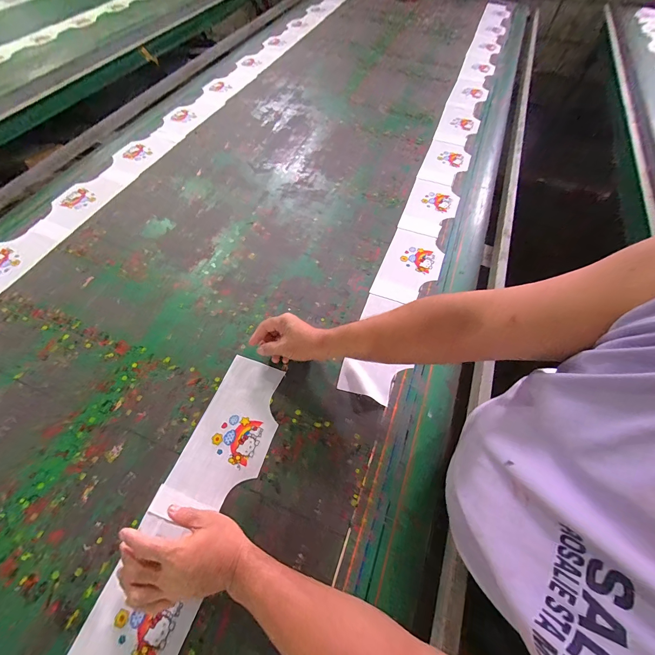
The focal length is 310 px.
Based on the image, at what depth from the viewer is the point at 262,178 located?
918mm

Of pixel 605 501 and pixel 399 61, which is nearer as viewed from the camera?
pixel 605 501

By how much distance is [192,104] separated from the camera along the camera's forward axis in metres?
1.090

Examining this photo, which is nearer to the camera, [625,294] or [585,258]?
[625,294]

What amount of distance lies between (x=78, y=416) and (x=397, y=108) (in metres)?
1.335

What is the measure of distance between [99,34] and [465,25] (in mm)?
1646

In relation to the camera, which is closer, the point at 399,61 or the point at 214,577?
the point at 214,577

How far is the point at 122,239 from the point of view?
75.9 cm

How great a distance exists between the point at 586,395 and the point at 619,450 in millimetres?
49

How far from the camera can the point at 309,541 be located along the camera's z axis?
46.5cm

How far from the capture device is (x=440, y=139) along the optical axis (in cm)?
102.8

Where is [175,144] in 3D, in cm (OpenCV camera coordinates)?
(-48.5, -58.5, 98.3)

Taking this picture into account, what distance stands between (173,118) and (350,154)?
617 mm

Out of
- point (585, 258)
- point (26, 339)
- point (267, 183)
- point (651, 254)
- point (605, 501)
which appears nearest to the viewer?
point (605, 501)

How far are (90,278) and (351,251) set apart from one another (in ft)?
1.998

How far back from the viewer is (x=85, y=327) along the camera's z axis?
63.8 centimetres

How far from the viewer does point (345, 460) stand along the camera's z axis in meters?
0.523

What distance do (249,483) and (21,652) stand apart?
0.323m

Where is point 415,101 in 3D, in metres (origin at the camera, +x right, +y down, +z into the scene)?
(0.340, -0.870, 1.184)

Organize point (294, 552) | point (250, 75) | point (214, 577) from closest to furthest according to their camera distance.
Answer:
point (214, 577), point (294, 552), point (250, 75)

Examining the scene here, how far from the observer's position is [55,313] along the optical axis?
0.652 meters

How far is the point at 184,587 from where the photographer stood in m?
0.395

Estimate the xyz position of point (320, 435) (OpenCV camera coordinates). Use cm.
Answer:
(-1.3, 19.1, 54.3)
